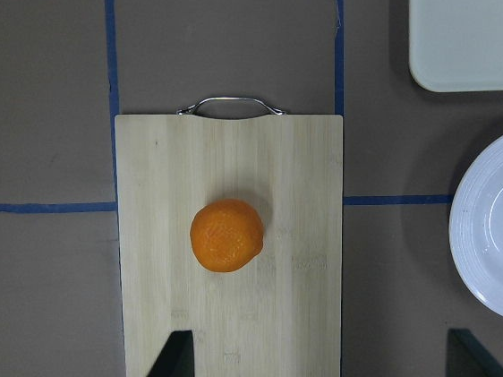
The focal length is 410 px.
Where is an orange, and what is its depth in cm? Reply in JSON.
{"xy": [226, 235], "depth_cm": 38.9}
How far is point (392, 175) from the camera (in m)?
0.462
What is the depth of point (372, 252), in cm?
47.1
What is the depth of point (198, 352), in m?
0.468
